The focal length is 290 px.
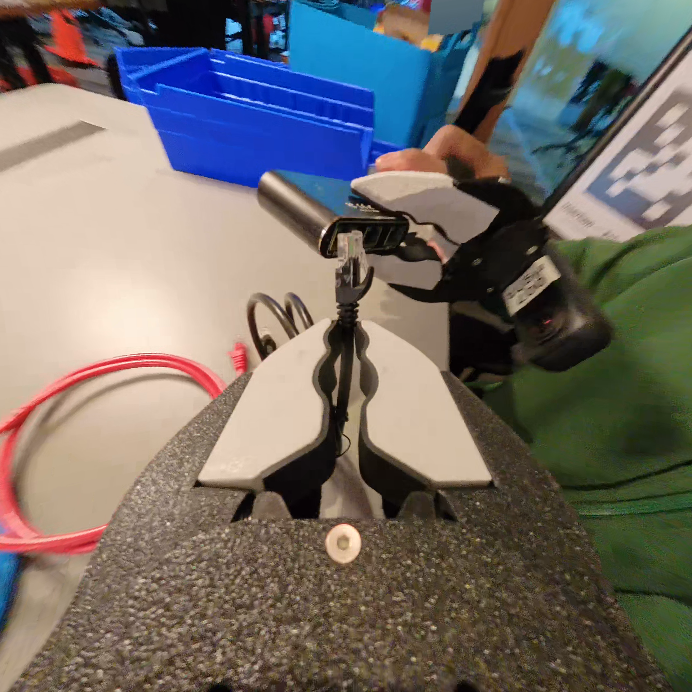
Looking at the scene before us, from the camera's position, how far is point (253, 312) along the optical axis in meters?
0.270

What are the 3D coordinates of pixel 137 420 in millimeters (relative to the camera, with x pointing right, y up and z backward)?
(-152, -55, -212)

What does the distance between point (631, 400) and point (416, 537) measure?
0.795ft

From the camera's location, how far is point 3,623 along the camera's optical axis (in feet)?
0.469

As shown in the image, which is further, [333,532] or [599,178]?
[599,178]

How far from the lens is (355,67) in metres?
0.677

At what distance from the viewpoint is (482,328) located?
1.489 feet

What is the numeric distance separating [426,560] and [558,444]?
23.3 centimetres

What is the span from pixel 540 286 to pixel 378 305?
158 millimetres

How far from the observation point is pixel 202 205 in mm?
387

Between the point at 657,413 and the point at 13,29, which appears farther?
the point at 13,29

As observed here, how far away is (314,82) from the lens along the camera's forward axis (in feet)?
1.568

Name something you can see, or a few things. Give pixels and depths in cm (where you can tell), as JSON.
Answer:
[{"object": "blue bin", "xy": [254, 123], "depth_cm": 35.9}, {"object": "grey table", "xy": [112, 224], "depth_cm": 33.5}, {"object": "clear connector", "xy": [351, 254]}, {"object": "red ethernet cord", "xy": [112, 368]}, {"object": "black ethernet cord", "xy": [344, 378]}]

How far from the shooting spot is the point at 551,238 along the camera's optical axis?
1.889 feet

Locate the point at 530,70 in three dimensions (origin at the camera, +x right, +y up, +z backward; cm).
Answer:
(233.5, 349.4, -367.7)

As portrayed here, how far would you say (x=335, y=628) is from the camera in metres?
0.041

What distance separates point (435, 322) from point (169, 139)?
1.401 feet

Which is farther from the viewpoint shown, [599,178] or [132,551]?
[599,178]
